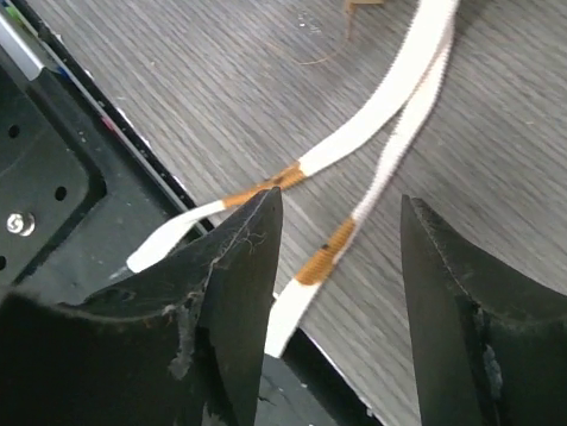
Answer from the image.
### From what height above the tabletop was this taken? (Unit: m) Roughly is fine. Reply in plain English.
The camera is at 0.18 m.

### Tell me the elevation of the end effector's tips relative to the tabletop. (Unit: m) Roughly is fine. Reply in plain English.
The tips are 0.04 m up.

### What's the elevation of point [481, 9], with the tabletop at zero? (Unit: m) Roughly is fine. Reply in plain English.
Its height is 0.00 m.

